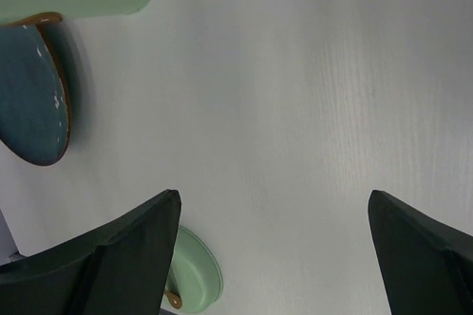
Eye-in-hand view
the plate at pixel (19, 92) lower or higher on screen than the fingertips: higher
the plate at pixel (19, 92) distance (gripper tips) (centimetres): 44.9
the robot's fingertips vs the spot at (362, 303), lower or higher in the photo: higher
